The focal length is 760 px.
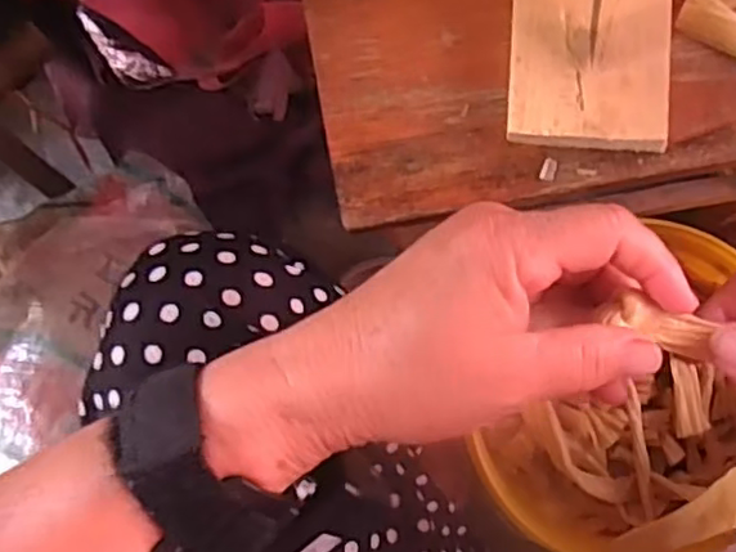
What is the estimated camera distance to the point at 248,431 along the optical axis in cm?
24.0

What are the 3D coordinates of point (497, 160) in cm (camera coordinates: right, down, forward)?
(6.4, -5.5, 36.2)

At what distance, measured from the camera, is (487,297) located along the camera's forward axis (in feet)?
0.757

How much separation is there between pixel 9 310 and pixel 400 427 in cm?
42.8

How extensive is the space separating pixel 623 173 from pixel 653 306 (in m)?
0.125

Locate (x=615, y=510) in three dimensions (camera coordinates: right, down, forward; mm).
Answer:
(186, 177, 538)

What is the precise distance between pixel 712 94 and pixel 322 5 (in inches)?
7.63

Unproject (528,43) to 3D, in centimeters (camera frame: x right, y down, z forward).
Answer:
(7.7, -10.9, 35.1)

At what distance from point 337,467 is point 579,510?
315 mm

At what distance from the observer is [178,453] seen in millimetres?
234

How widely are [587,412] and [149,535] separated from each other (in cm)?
36.4

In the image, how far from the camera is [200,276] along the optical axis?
0.359m

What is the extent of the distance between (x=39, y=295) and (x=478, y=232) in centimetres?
44.3

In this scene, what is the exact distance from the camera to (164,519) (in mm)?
242

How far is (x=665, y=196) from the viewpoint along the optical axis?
1.752 feet

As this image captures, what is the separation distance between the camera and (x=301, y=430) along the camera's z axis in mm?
242

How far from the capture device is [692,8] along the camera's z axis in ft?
1.143

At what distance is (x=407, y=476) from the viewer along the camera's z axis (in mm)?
402
